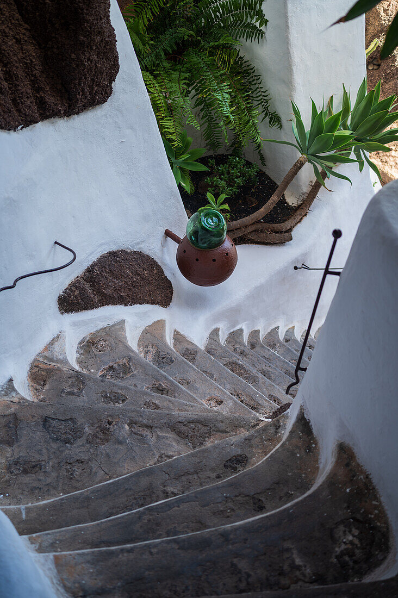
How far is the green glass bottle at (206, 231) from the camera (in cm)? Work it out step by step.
Endpoints: (206, 208), (206, 249)
True size ~ 29.6 cm
Size in the image = 249 - 208 = 41 px
Focal length ~ 450 px
Distance from the camera = focal length * true size / size in the image = 450 * 29.6 / 41 = 324.9 cm
